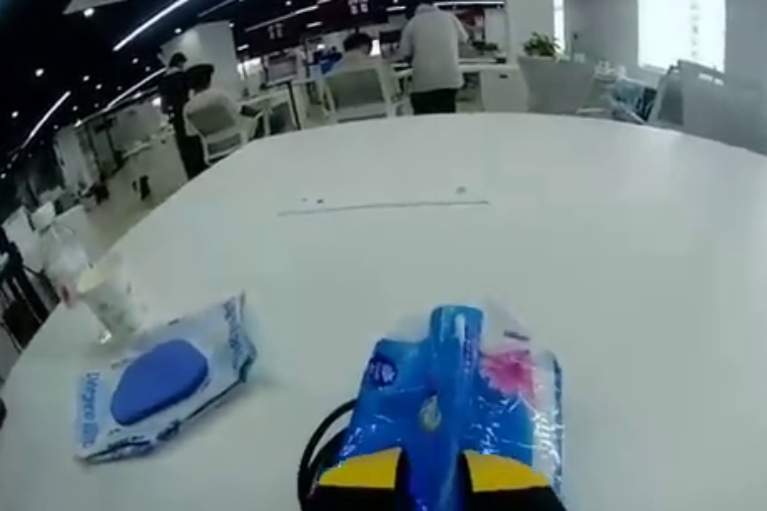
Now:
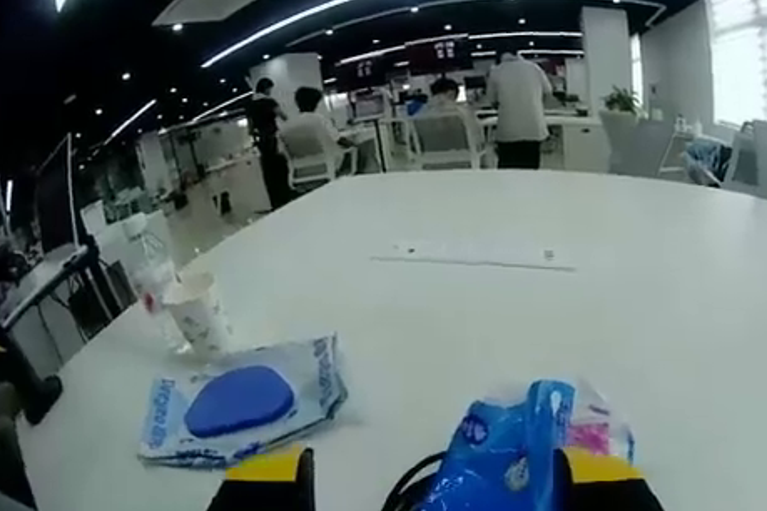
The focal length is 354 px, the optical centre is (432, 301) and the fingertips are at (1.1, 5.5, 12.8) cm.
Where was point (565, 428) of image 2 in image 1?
[475, 361]
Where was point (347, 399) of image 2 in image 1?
[257, 357]
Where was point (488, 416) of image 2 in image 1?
[395, 354]
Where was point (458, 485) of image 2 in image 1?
[372, 433]
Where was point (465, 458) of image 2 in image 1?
[375, 403]
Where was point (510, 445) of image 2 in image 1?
[420, 382]
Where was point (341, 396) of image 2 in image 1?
[251, 355]
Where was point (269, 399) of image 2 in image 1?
[185, 372]
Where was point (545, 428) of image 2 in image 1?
[451, 363]
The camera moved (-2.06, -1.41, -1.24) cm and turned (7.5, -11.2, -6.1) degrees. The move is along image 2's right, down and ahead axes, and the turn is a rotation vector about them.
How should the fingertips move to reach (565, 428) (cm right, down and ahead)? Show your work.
In image 1: (475, 361)
Lens distortion: too large to triangulate
Estimated depth ~ 16.0 cm
Right of the camera ~ 6.6 cm
Down from the camera ~ 6.4 cm
Offset = (right, down, depth) - fingertips = (6.6, 6.4, 16.0) - (1.1, 5.5, 12.8) = (5.5, 0.9, 3.2) cm
Would closing now pinch that exact spot? no
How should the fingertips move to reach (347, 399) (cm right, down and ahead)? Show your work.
In image 1: (257, 357)
Lens distortion: too large to triangulate
Estimated depth ~ 28.4 cm
Right of the camera ~ -7.2 cm
Down from the camera ~ 8.3 cm
Offset = (right, down, depth) - fingertips = (-7.2, 8.3, 28.4) - (1.1, 5.5, 12.8) = (-8.3, 2.8, 15.6) cm
Would closing now pinch that exact spot? no
